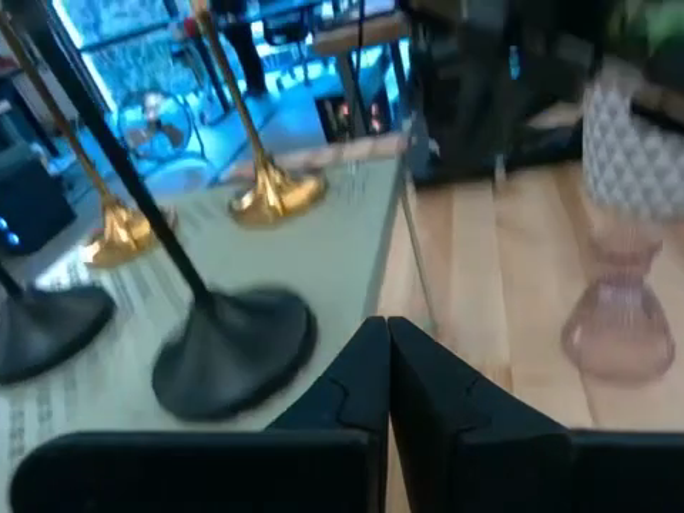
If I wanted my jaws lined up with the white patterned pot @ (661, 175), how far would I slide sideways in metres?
0.260 m right
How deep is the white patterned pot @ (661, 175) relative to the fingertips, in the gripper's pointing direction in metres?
0.300 m
